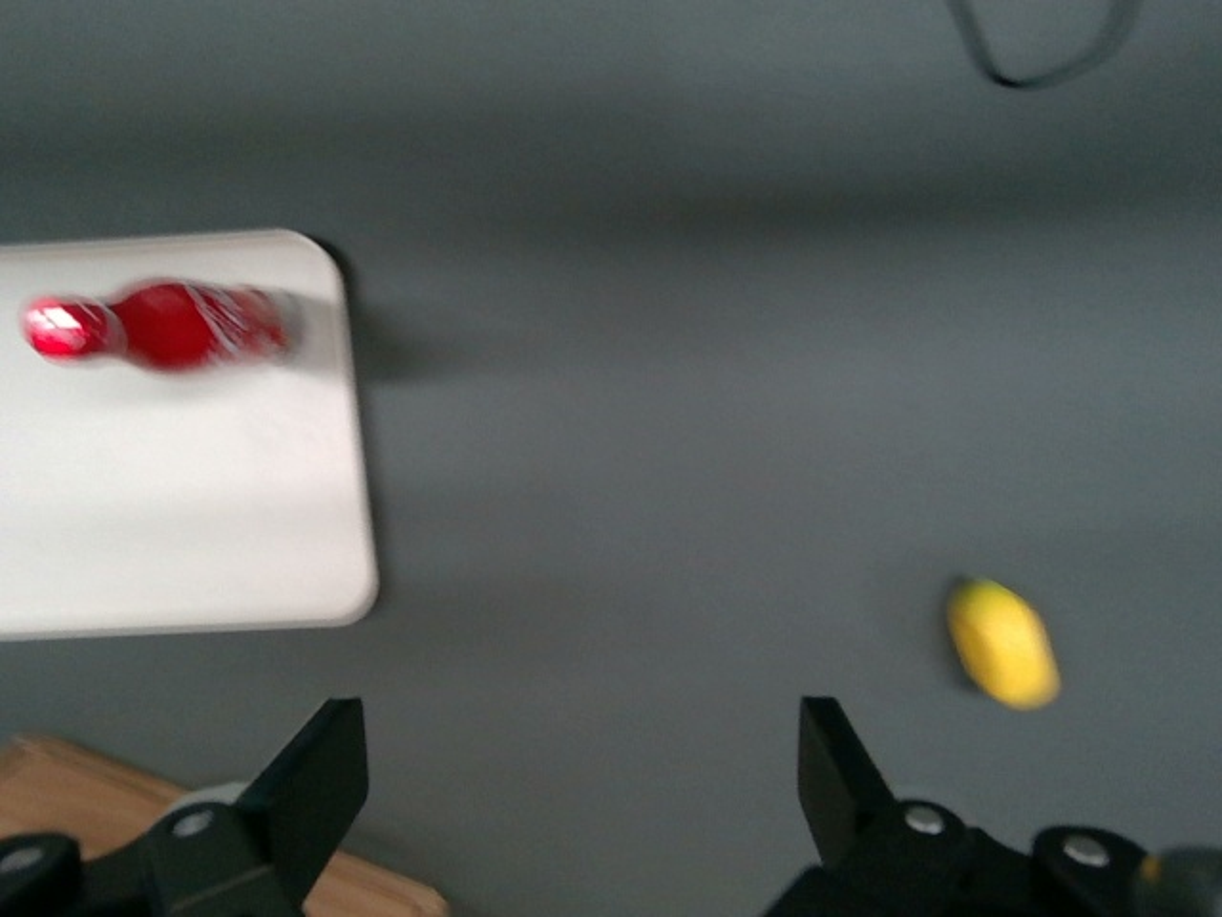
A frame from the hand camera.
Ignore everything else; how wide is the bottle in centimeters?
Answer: 4.5 cm.
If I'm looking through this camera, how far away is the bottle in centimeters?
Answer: 36.7 cm.
